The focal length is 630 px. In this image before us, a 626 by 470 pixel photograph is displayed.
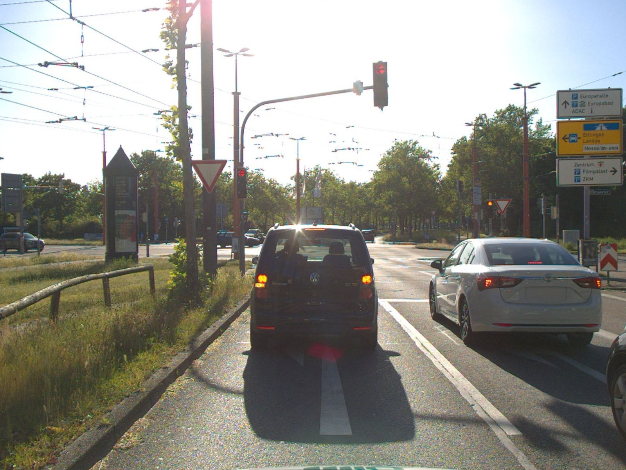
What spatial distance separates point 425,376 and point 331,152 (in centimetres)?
2470

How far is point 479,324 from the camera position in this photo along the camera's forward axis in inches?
337

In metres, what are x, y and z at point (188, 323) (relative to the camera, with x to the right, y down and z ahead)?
(-1.86, 1.26, 9.48)

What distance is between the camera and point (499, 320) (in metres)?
8.19

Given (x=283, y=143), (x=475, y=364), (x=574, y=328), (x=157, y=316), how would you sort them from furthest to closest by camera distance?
(x=283, y=143), (x=157, y=316), (x=574, y=328), (x=475, y=364)

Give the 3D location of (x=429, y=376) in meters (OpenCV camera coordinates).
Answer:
(1.29, 1.48, 6.96)

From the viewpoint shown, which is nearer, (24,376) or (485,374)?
(24,376)

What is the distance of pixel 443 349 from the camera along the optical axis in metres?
8.44

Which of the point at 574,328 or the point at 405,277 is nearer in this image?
the point at 574,328

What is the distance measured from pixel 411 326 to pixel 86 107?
15.7 meters

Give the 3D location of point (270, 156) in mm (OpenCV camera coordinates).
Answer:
(-2216, -3924, 33014)

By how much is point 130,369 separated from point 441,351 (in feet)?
13.0

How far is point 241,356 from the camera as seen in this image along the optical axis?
7.99m

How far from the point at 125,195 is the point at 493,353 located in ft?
81.1

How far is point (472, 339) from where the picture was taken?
887 cm

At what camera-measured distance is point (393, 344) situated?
27.6 ft

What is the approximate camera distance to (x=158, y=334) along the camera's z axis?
845cm

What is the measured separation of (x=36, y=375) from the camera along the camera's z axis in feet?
18.0

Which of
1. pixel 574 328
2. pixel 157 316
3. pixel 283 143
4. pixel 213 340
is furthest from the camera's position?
pixel 283 143

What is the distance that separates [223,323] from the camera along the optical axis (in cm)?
986

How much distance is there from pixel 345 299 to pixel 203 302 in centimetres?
474

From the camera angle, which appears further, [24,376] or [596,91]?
[596,91]

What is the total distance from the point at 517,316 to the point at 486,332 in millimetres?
781
